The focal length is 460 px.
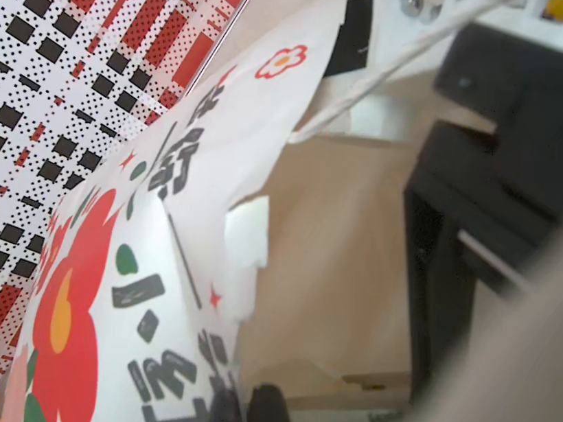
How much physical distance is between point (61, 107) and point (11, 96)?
52 millimetres

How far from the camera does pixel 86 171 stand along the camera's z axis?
535 millimetres

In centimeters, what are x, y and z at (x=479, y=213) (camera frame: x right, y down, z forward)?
(3.5, 0.0, 8.7)

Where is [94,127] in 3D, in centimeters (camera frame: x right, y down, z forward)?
(-22.0, -9.2, 52.1)

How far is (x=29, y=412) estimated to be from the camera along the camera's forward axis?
0.146m

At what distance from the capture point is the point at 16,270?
53.0 centimetres

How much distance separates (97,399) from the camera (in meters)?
0.127

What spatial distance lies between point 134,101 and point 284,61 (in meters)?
0.448

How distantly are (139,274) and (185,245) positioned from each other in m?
0.016

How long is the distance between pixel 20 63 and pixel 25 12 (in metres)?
0.049

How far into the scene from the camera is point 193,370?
0.112 m

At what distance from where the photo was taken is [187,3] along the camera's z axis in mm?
531

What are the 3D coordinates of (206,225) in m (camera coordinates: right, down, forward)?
(-0.019, 0.003, 0.116)

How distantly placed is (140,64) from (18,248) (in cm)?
24.4

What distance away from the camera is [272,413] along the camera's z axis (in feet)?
0.286

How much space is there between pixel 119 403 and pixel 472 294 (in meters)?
0.090

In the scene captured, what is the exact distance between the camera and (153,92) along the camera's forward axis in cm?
54.8

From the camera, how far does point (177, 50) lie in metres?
0.546
